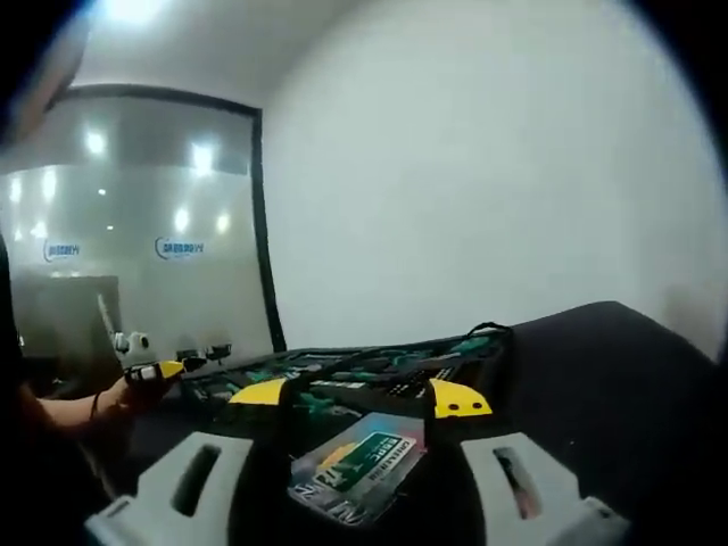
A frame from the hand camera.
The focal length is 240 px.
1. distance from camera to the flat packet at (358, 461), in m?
0.120 metres.
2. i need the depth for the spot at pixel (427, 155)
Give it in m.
0.604 metres.
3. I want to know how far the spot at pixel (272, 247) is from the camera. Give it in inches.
44.4 inches.
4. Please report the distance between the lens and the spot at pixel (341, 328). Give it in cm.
84.6 centimetres.
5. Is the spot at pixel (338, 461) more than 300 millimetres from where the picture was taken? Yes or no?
No.
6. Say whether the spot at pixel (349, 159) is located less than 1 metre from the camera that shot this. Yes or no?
Yes.
